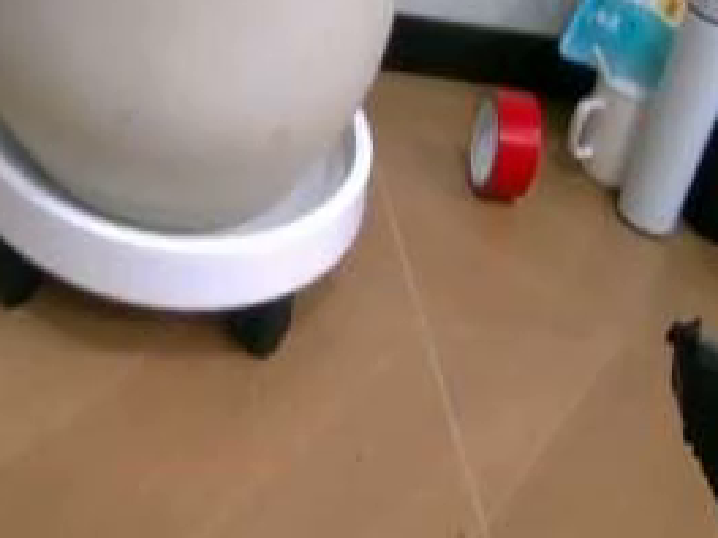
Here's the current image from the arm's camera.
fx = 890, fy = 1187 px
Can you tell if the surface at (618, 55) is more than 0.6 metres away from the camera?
Yes
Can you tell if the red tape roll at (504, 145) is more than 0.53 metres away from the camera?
Yes
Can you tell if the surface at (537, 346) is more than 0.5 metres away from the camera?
Yes
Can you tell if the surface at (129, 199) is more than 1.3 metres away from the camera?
No
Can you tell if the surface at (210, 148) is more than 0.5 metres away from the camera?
Yes
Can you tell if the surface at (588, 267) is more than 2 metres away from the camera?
No
